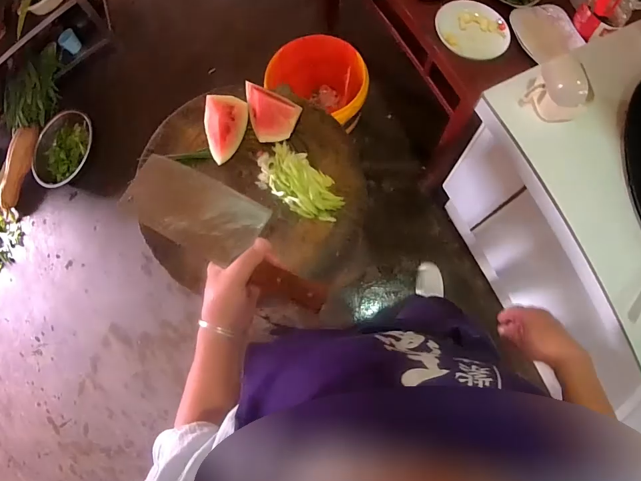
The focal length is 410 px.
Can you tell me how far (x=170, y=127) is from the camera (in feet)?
2.31

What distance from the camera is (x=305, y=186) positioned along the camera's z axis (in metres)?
0.64

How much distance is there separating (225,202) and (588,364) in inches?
20.08

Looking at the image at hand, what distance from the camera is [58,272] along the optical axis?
1.53 metres

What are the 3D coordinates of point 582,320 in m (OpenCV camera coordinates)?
(0.526, 0.170, 0.700)

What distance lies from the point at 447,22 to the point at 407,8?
0.11 meters

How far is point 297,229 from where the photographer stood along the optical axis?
0.65m

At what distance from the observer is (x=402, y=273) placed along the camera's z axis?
1445 millimetres

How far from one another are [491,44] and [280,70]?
2.092ft

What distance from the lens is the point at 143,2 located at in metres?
1.59

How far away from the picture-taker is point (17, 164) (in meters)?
1.50

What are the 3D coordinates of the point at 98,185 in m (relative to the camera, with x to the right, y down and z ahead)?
(-0.966, -0.223, 1.579)

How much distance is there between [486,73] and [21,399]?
2247 mm

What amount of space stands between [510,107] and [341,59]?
625mm

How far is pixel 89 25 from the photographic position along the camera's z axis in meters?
1.45

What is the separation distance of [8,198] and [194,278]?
64.10 inches

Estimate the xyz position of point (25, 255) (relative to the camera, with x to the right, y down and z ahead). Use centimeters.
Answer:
(-140.2, 9.0, 157.3)

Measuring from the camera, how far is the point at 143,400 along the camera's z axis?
1.44 metres
